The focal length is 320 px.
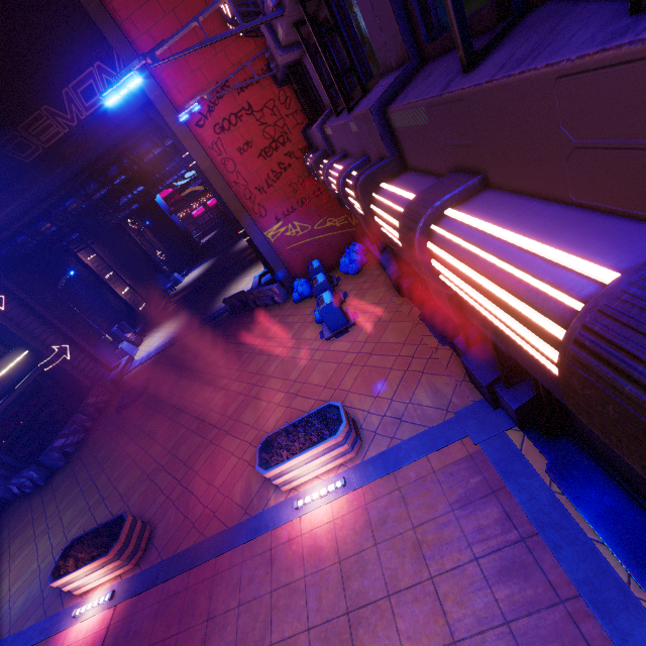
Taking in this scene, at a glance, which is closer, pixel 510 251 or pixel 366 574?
pixel 510 251

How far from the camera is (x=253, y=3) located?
8.45 m

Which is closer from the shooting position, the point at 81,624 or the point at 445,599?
the point at 445,599

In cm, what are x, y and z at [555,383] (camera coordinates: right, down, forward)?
(223, 57, 309)

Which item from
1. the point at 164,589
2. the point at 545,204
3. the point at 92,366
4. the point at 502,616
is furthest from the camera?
the point at 92,366

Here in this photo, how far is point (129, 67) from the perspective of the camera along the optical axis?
5.17 m

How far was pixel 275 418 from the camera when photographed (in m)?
9.21

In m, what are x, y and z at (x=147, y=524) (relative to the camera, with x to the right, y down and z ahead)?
(-4.59, 5.28, 8.47)

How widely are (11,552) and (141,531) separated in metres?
7.46

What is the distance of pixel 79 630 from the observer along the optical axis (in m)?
7.26

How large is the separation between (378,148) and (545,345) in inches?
129

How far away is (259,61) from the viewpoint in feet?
35.9

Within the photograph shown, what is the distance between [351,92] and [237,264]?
2107cm

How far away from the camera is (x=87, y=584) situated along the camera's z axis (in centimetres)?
784

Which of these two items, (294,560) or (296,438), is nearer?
(294,560)

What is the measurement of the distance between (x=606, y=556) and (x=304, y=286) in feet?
38.5

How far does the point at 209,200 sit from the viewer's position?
6031cm

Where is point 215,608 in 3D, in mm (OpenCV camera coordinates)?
(-2005, 5318, 6023)

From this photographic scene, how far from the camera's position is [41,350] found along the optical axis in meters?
17.3

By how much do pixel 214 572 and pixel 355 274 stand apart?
34.2 ft

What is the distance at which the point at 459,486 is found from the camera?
5.41 m

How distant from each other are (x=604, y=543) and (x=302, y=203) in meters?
12.9

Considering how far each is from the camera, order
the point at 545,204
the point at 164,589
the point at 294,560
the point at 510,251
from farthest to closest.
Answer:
the point at 164,589 > the point at 294,560 > the point at 545,204 > the point at 510,251
